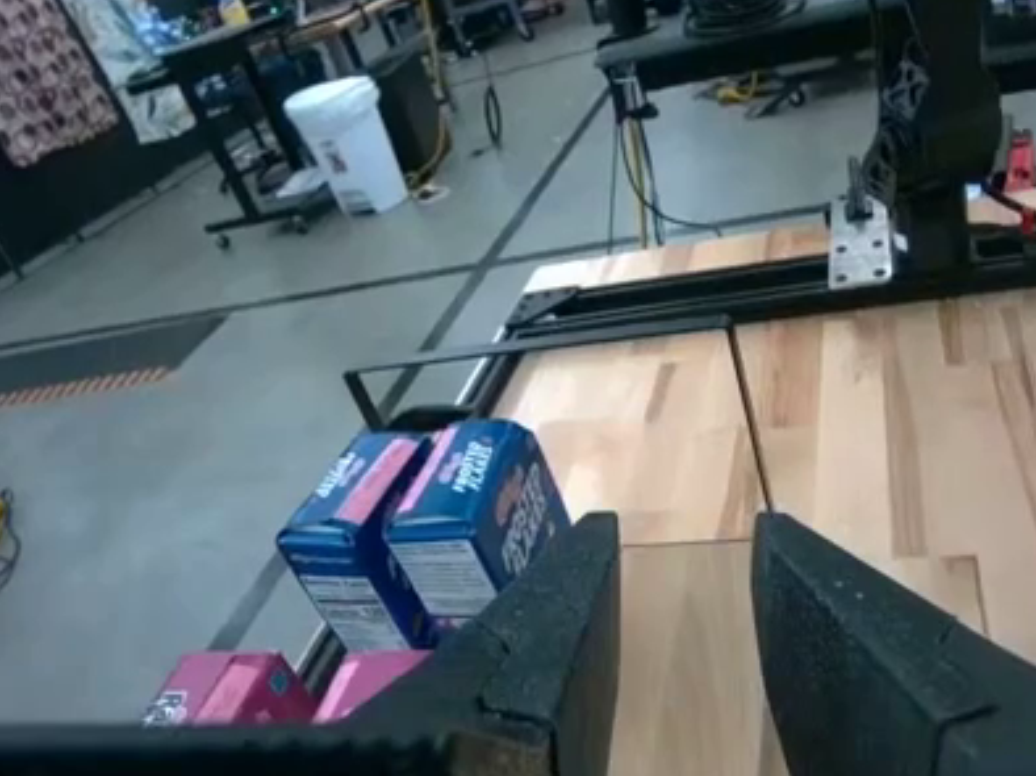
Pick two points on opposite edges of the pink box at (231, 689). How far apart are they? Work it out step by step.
True size ≈ 4.5 cm
Endpoints: (164, 689), (303, 689)
Apparent size = 303 − 164 = 139 px
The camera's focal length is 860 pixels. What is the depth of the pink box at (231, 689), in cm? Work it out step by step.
Distance from the camera = focal length × true size / apparent size = 860 × 4.5 / 139 = 27.8 cm
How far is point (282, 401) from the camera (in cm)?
288.7
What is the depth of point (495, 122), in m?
5.028
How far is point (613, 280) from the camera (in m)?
0.849
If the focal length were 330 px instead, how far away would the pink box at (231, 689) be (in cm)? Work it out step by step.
Distance from the camera = focal length × true size / apparent size = 330 × 4.5 / 139 = 10.7 cm
